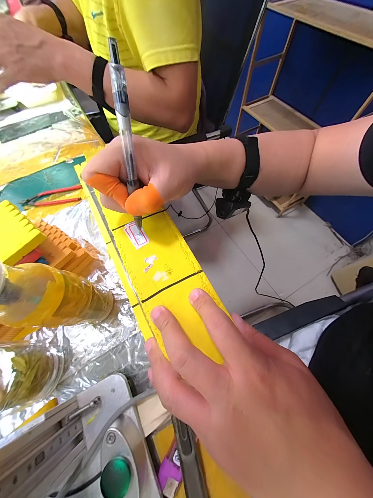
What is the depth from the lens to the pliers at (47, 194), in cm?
32.8
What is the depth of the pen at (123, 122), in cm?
15.4
